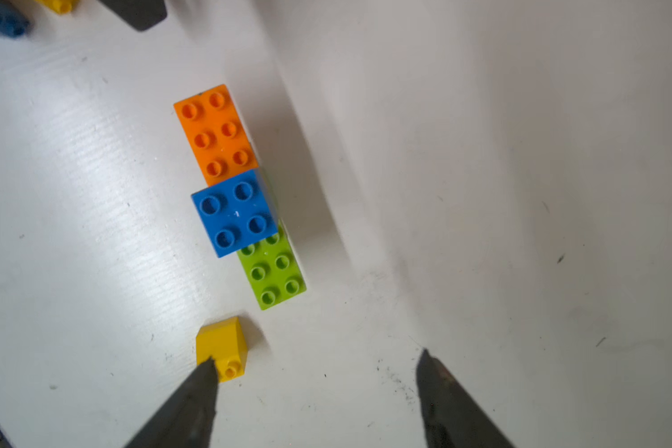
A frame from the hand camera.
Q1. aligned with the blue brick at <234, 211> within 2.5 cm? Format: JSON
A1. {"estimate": false}

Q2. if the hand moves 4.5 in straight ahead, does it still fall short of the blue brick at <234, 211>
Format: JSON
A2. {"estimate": false}

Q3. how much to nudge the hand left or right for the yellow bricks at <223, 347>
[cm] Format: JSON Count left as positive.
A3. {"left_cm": 6.9}

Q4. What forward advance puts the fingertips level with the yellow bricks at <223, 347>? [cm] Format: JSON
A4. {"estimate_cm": 9.9}

